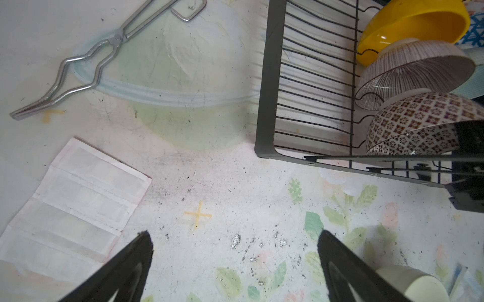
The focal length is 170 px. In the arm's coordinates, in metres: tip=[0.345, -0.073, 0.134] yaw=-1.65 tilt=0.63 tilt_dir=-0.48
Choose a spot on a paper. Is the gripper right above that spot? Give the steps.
Paper: at (59, 238)
Going straight down, the gripper lands at: (208, 200)
Offset right in the image: about -0.145 m
Offset up in the image: about -0.026 m
Image right, in the arm's axes = (cos(yaw), sin(yaw)) = (cos(-1.65), sin(-1.65)) = (-0.079, -0.997)
Image up, in the arm's axes = (-sin(yaw), cos(yaw)) = (0.997, -0.079)
Move = offset right * image right + offset up * image up = -0.145 * (-0.079, -0.997) + (-0.026) * (0.997, -0.079) = (-0.014, 0.147) m
New position = tip + move = (0.345, -0.073) + (-0.014, 0.147) = (0.331, 0.074) m
Length of the move = sqrt((-0.014)^2 + 0.147^2) = 0.148 m
Lined up (within 0.02 m)? 0.148 >= 0.02, so no
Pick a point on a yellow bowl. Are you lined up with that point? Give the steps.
Yellow bowl: at (397, 26)
Going straight down, the gripper lands at: (208, 200)
Offset right in the image: about 0.241 m
Offset up in the image: about 0.212 m
Image right, in the arm's axes = (cos(yaw), sin(yaw)) = (cos(-1.65), sin(-1.65)) = (-0.079, -0.997)
Image up, in the arm's axes = (-sin(yaw), cos(yaw)) = (0.997, -0.079)
Move = offset right * image right + offset up * image up = 0.241 * (-0.079, -0.997) + 0.212 * (0.997, -0.079) = (0.192, -0.257) m
New position = tip + move = (0.345, -0.073) + (0.192, -0.257) = (0.537, -0.330) m
Length of the move = sqrt(0.192^2 + (-0.257)^2) = 0.321 m
Lined up (within 0.02 m)? 0.321 >= 0.02, so no
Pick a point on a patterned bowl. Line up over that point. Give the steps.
Patterned bowl: at (422, 64)
Going straight down, the gripper lands at: (208, 200)
Offset right in the image: about 0.240 m
Offset up in the image: about 0.150 m
Image right, in the arm's axes = (cos(yaw), sin(yaw)) = (cos(-1.65), sin(-1.65)) = (-0.079, -0.997)
Image up, in the arm's axes = (-sin(yaw), cos(yaw)) = (0.997, -0.079)
Move = offset right * image right + offset up * image up = 0.240 * (-0.079, -0.997) + 0.150 * (0.997, -0.079) = (0.131, -0.251) m
New position = tip + move = (0.345, -0.073) + (0.131, -0.251) = (0.476, -0.324) m
Length of the move = sqrt(0.131^2 + (-0.251)^2) = 0.283 m
Lined up already (within 0.02 m)? 0.283 >= 0.02, so no
